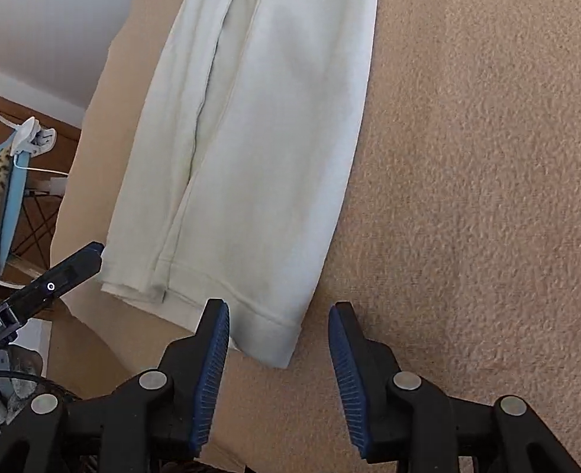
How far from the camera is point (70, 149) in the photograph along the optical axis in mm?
1415

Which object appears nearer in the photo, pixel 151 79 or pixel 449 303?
pixel 449 303

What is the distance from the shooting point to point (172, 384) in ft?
0.247

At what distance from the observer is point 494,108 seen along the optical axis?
10.1cm

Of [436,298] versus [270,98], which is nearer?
[436,298]

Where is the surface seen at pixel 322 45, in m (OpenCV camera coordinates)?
(0.015, -0.082, 0.143)

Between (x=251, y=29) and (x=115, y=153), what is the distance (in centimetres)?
18.3

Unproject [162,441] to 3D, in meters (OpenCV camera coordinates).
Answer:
(-0.026, 0.043, 0.064)

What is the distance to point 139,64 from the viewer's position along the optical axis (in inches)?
12.96

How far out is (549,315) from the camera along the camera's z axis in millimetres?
80

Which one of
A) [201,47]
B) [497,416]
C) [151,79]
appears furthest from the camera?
[151,79]

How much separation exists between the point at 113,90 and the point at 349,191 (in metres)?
0.359

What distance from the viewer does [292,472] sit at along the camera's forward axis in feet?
0.388

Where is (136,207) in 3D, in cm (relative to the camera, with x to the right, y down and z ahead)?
(-10.3, -1.9, 22.9)

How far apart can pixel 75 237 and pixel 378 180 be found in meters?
0.319

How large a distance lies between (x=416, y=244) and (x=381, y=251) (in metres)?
0.013

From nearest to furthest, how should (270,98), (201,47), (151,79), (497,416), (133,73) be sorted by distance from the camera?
(497,416) < (270,98) < (201,47) < (151,79) < (133,73)

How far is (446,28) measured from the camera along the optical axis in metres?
0.117

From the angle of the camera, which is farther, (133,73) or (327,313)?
(133,73)

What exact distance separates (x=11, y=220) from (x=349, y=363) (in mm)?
749

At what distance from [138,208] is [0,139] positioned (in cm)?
151.1

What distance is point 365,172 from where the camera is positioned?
0.428ft

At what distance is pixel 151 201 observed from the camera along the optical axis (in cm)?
21.7
